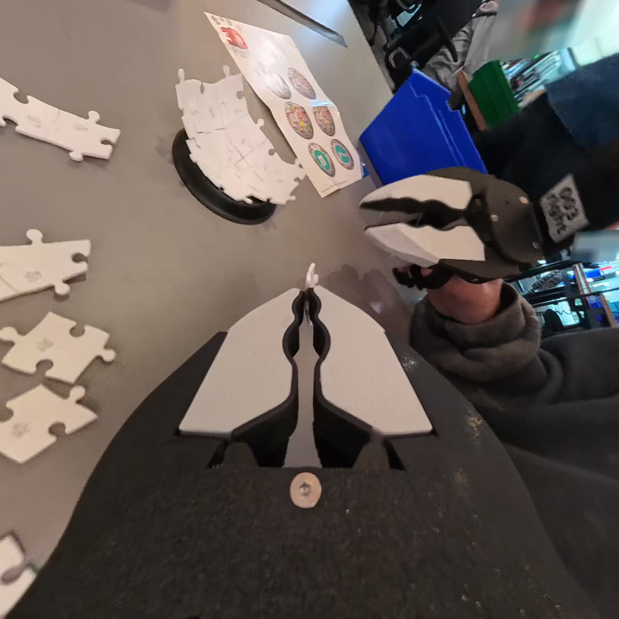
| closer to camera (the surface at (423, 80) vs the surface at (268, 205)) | The surface at (268, 205). |
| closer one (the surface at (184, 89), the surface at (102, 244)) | The surface at (102, 244). |
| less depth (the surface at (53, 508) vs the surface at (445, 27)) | The surface at (53, 508). |
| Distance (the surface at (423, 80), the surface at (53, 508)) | 54.1 cm. |
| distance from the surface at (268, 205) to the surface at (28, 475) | 22.0 cm. |
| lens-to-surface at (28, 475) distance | 10.9 cm. |
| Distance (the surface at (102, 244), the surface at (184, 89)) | 11.6 cm. |
